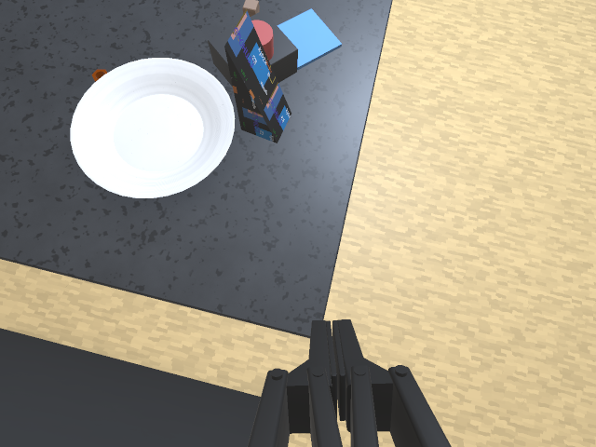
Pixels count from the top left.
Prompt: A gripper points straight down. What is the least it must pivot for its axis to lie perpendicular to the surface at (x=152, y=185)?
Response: 28 degrees

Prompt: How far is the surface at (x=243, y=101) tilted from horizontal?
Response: 90 degrees

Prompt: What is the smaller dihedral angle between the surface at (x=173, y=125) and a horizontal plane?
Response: 0 degrees

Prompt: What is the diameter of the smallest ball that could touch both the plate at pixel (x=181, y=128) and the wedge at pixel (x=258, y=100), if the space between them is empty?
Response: 0.6 centimeters

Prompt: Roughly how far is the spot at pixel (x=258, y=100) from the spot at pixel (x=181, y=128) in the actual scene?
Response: 12.5 centimeters

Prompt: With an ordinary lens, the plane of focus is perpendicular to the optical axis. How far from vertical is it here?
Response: 72 degrees

